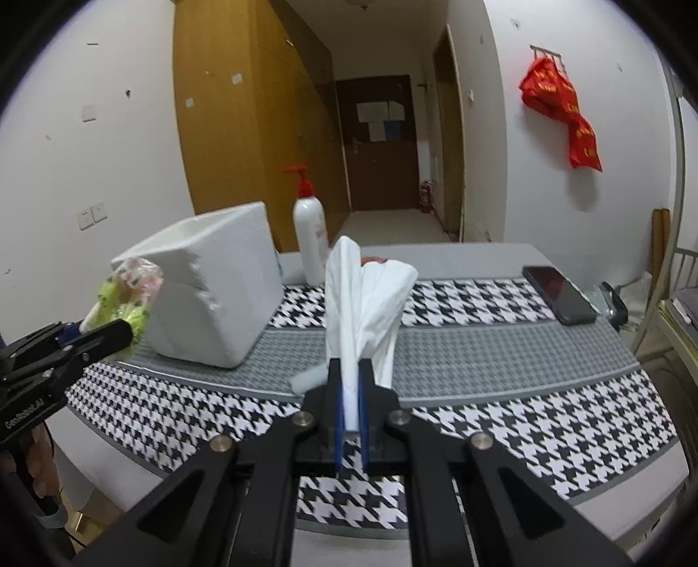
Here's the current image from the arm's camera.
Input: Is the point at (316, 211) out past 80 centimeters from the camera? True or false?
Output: false
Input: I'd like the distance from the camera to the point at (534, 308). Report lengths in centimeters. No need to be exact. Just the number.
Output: 33
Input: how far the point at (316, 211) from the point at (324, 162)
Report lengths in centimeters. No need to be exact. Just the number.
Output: 252
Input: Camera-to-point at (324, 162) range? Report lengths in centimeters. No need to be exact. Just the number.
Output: 256
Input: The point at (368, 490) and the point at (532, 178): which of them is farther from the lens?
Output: point at (532, 178)
